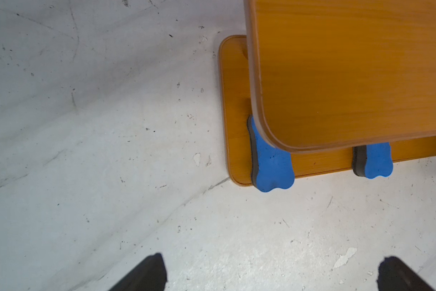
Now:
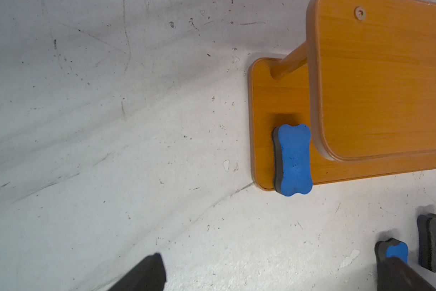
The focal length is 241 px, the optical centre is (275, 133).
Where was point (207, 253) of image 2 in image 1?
[179, 256]
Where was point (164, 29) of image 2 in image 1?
[117, 8]
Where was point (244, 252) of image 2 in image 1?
[222, 254]
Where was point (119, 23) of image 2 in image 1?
[64, 4]
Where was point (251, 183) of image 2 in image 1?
[227, 178]
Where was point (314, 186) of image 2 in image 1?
[297, 179]
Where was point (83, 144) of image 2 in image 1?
[30, 142]
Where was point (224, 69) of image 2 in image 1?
[190, 51]
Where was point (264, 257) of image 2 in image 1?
[245, 259]
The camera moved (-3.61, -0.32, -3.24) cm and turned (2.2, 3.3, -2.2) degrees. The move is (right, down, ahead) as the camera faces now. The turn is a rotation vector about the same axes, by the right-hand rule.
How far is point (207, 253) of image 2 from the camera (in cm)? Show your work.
Match in image 1: (179, 256)
Lens distortion: small, but non-square pixels can throw off triangulation
Depth ≈ 24.5 cm
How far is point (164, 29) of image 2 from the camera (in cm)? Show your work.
Match in image 1: (117, 8)
Lens distortion: small, but non-square pixels can throw off triangulation
Depth ≈ 23.6 cm
